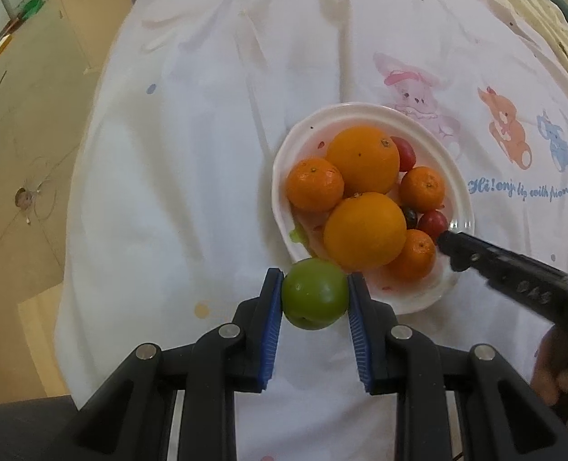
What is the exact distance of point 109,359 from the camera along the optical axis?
0.159 metres

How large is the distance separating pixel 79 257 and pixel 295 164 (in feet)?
0.649

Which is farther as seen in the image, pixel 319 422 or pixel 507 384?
pixel 319 422

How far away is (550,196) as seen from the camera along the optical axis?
0.270 m

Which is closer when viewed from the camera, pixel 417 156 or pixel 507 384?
pixel 507 384

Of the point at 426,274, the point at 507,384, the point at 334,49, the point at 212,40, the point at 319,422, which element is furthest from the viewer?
the point at 334,49

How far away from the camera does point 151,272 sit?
0.587 feet

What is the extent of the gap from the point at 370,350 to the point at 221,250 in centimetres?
14.1

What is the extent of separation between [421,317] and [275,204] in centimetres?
16.2

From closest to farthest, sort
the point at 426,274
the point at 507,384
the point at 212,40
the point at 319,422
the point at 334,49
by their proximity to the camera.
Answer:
the point at 507,384
the point at 319,422
the point at 426,274
the point at 212,40
the point at 334,49

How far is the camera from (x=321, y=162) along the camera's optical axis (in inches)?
7.94

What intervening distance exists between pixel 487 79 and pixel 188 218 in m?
0.463

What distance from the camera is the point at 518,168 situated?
0.277m

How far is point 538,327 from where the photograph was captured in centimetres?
21.6

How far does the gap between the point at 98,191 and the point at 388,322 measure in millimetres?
225

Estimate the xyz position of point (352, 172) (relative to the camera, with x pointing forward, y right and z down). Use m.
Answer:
(0.206, 0.052, -0.045)

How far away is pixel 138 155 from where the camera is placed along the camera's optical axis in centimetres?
19.7

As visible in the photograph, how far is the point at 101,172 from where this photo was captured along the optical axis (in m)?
0.197

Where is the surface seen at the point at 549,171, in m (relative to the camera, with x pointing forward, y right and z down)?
(0.280, 0.410, -0.084)

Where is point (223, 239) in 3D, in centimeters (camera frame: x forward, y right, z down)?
(19.8, -4.3, 0.6)

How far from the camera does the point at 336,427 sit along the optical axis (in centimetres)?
17.7

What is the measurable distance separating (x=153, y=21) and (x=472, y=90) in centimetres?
43.1

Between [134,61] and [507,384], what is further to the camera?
[134,61]
